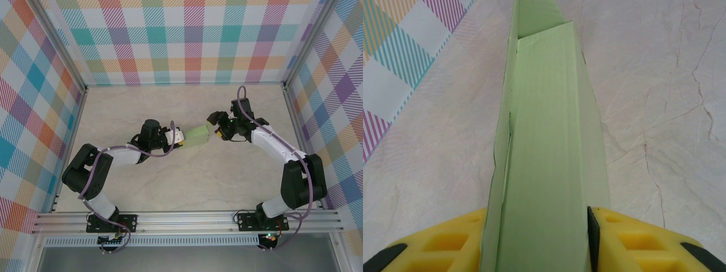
- gripper-frame offset to the paper box at pixel column 550, row 159 (inches): right 0 / up 1 / forward 0
